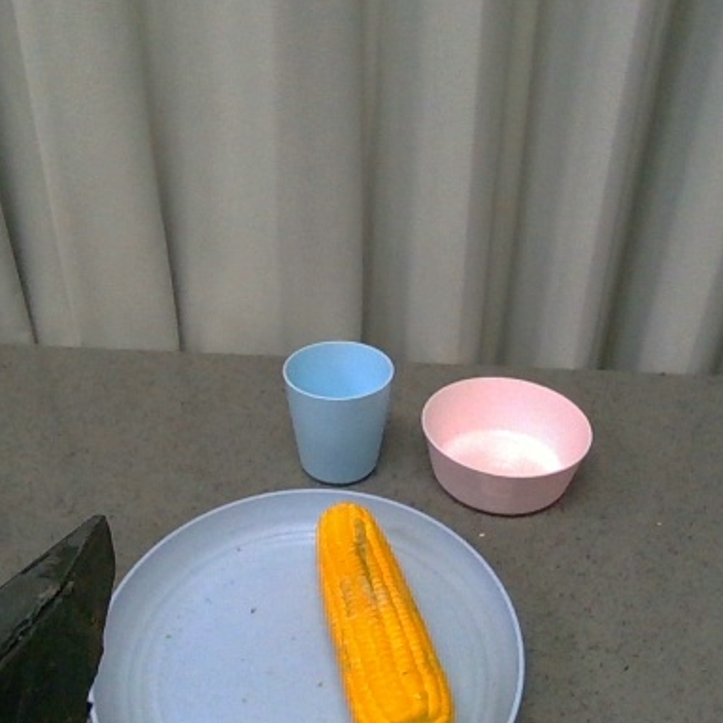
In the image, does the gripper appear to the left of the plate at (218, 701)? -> No.
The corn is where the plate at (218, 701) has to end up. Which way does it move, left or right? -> Right.
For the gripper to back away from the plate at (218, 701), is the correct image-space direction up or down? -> Up.
